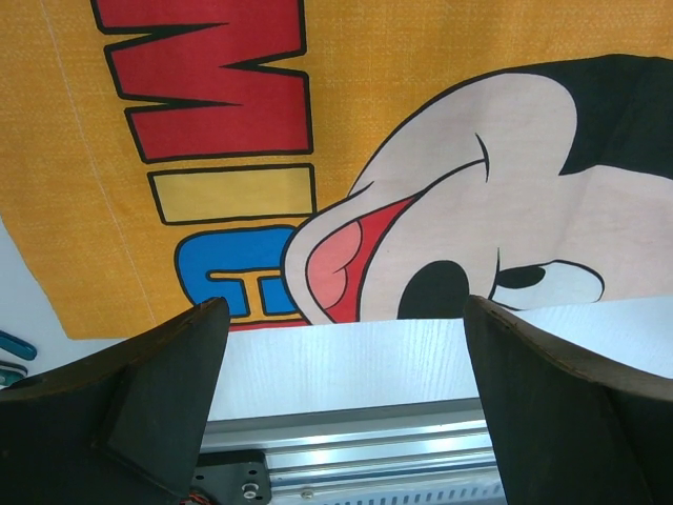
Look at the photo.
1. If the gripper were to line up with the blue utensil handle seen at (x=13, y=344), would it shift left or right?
Left
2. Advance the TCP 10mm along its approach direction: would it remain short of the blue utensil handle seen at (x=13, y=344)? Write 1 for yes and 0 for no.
1
